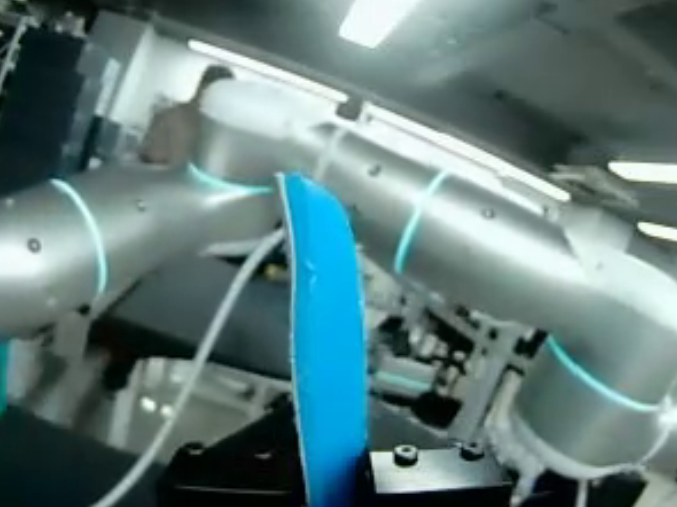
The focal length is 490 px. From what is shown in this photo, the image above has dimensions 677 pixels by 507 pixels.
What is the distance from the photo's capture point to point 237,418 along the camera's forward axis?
2380 millimetres

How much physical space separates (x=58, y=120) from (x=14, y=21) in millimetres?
3178

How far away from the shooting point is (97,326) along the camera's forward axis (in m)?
1.265

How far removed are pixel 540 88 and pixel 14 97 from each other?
164.27 inches

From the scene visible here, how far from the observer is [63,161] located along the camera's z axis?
5.358 feet

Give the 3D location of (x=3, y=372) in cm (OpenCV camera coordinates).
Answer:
(-55.6, 20.6, 65.3)

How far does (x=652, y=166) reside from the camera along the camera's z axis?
361.5 cm

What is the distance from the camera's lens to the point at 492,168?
5.074m

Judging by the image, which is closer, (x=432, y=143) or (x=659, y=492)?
(x=659, y=492)

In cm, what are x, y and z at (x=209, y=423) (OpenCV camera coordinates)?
(-62.9, 84.3, 224.0)

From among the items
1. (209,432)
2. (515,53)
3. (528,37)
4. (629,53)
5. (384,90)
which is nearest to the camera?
(209,432)

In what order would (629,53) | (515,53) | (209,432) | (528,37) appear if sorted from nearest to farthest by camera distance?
(209,432) < (629,53) < (528,37) < (515,53)

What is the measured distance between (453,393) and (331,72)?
12.216ft

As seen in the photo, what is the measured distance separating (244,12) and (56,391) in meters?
4.465

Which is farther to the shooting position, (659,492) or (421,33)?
(421,33)

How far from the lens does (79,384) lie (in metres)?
1.317

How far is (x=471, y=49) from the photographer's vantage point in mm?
3542

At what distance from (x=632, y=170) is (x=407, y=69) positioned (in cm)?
248.0

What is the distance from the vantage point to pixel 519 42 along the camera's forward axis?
3.270 m

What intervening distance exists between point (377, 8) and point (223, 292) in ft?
6.133

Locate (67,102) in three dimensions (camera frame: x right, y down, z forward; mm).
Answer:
(-1021, -561, 1563)

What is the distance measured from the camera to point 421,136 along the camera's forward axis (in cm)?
498.0

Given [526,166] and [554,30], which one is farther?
[526,166]
